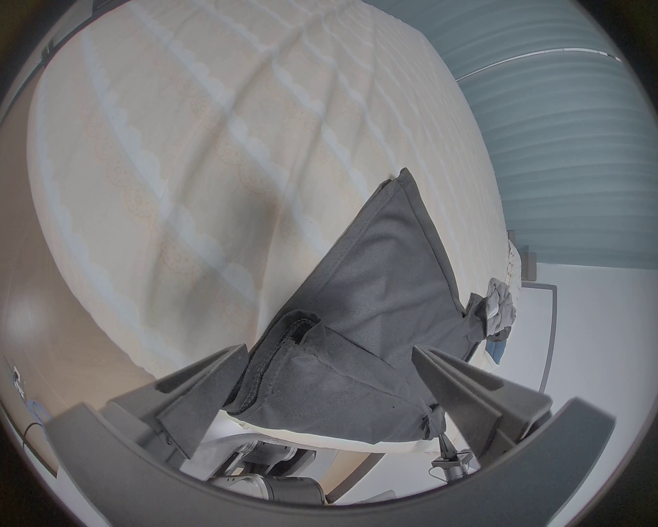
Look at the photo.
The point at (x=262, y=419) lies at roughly 4.7 inches from the camera.
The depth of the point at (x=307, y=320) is 5.4 inches.
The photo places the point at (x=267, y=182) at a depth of 5.0 inches.
